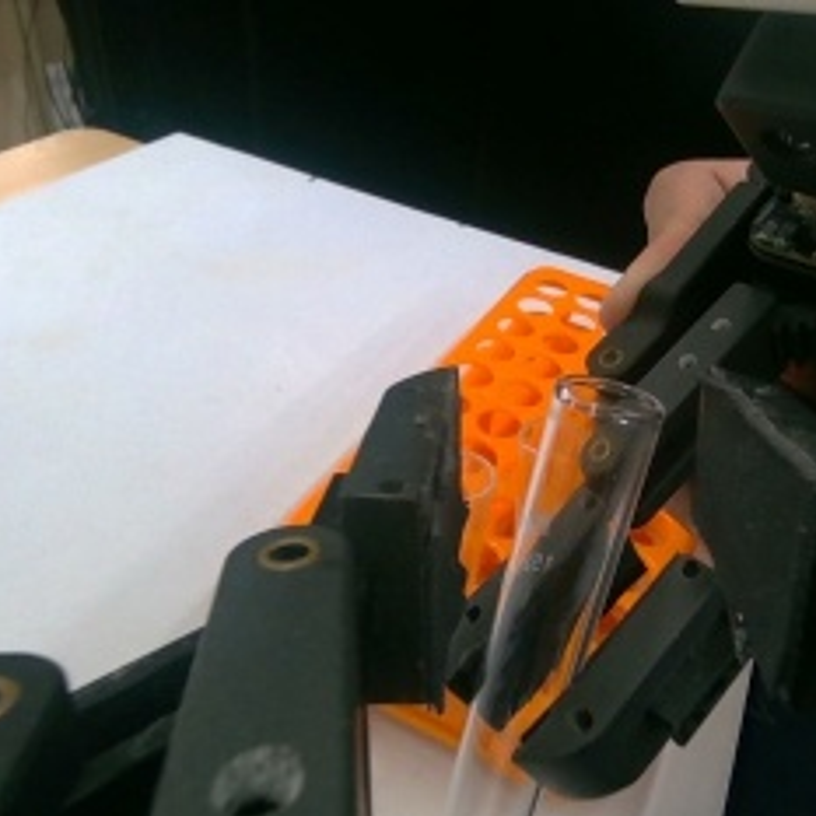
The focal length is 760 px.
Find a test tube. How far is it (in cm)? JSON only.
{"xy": [604, 418], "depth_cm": 9.8}
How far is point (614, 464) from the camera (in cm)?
10.0
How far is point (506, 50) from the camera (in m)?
1.083
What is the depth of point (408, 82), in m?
1.189
